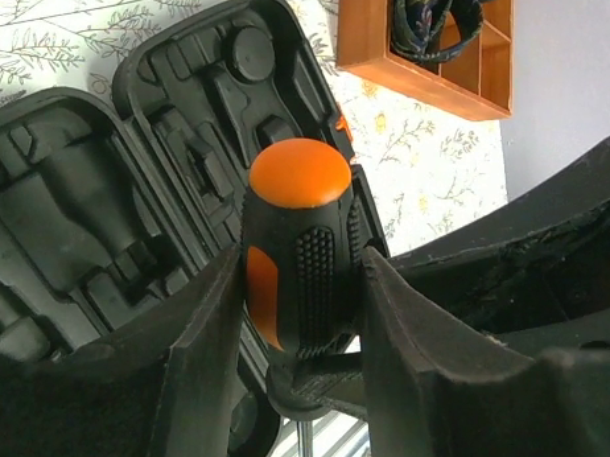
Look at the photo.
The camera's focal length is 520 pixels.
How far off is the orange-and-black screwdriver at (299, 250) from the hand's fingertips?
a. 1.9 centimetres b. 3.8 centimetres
b. 3.8 centimetres

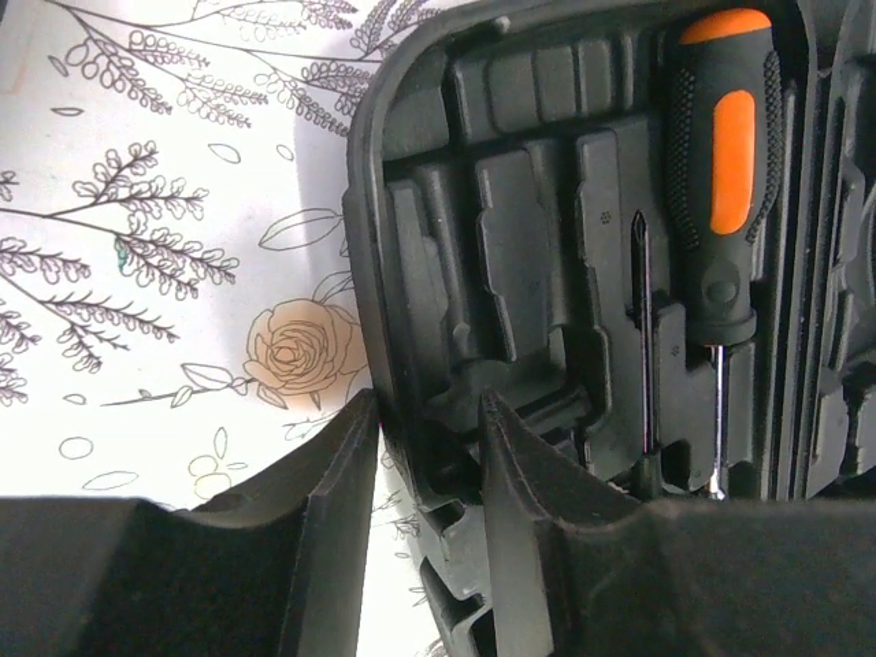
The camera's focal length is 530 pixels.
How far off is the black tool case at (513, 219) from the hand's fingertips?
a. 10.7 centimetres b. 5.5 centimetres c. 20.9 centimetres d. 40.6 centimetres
b. 5.5 centimetres

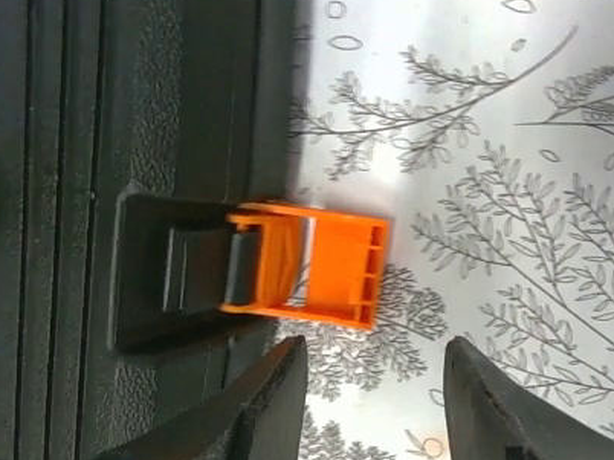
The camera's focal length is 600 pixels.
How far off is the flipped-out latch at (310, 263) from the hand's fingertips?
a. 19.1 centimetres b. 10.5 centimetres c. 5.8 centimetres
c. 5.8 centimetres

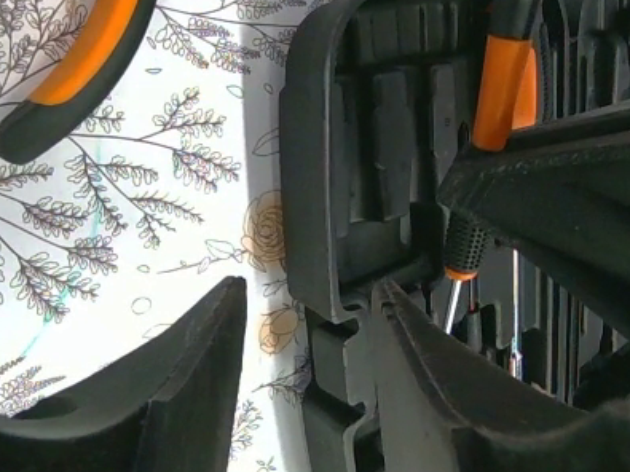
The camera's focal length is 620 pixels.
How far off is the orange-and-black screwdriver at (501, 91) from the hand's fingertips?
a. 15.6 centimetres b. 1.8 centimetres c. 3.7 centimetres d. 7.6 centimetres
d. 7.6 centimetres

